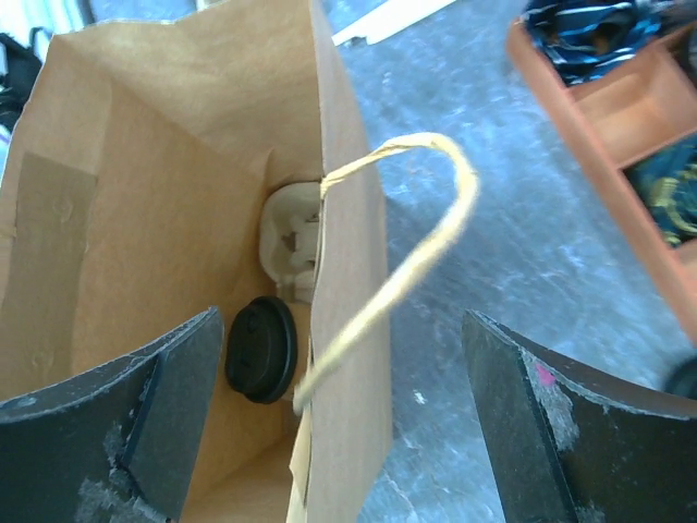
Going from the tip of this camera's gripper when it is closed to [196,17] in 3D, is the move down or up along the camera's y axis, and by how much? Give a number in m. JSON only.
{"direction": "up", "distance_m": 0.124}

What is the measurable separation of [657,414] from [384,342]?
347mm

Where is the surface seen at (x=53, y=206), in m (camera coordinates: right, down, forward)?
(-0.145, -0.028, 0.208)

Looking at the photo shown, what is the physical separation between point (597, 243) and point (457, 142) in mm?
171

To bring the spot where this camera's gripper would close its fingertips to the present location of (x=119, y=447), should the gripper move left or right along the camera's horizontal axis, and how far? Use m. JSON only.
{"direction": "left", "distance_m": 0.043}

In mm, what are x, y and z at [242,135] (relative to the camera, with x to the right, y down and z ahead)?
(-76, -93, 310)

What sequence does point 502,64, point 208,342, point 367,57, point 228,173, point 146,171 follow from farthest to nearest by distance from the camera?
point 367,57 → point 502,64 → point 228,173 → point 146,171 → point 208,342

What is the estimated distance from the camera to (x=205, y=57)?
20.4 cm

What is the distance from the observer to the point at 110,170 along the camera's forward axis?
0.235m

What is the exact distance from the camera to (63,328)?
8.83 inches

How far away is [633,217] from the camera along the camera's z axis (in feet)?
1.208

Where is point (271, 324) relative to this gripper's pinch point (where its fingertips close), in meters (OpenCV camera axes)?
(-0.059, 0.029, 0.199)

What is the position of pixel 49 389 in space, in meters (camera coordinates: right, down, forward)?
(-0.060, 0.026, 0.085)

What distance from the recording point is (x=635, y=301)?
0.395m

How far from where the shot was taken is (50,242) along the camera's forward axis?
20.9cm

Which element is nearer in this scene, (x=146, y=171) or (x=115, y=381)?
(x=115, y=381)

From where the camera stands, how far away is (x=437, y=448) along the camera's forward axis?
42.1cm

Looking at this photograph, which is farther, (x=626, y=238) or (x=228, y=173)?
(x=626, y=238)

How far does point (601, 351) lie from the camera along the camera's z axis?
0.397m

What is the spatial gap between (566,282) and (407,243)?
159mm

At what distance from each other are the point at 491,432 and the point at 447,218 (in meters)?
0.329

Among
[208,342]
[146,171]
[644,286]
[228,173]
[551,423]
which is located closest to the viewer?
[551,423]

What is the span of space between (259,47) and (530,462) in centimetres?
19.6

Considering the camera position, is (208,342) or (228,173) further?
(228,173)

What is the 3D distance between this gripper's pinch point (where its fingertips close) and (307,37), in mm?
131

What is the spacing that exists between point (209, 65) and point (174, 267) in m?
0.151

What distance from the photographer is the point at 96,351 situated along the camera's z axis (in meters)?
0.248
